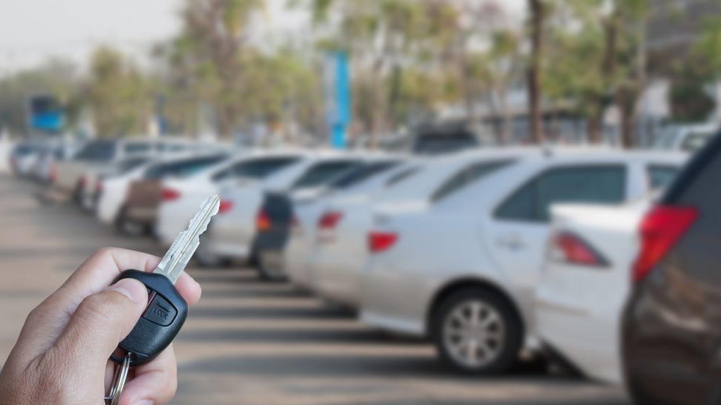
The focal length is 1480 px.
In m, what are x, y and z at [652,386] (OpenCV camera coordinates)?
(1.29, 0.81, 6.52)

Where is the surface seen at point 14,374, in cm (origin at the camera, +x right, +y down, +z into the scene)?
(-32, 16, 136)

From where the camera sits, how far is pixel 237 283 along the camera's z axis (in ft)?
59.4

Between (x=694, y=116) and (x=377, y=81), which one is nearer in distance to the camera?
(x=377, y=81)

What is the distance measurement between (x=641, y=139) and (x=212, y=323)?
41758 millimetres

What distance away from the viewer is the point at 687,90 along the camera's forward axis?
5504 centimetres

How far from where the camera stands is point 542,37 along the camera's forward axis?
893 inches

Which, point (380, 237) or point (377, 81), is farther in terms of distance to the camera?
point (377, 81)

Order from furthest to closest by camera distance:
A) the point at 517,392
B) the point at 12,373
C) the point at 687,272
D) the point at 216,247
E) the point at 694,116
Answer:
1. the point at 694,116
2. the point at 216,247
3. the point at 517,392
4. the point at 687,272
5. the point at 12,373

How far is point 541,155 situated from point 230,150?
64.5ft

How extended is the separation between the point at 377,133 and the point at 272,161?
2370 cm

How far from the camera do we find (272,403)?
8.81m

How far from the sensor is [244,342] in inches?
473

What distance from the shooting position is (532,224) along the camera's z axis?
10.2 metres

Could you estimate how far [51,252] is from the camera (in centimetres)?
2348

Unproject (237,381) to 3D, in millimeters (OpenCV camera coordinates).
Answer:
(-814, 1183, 9777)

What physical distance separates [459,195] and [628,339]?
417 cm

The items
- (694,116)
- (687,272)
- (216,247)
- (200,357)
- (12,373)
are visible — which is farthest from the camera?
(694,116)

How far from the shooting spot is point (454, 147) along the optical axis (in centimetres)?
2921

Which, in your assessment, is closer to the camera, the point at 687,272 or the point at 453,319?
the point at 687,272

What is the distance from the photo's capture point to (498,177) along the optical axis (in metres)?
10.4

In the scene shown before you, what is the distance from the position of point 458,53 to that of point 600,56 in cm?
1150

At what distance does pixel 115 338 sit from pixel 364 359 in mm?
9615
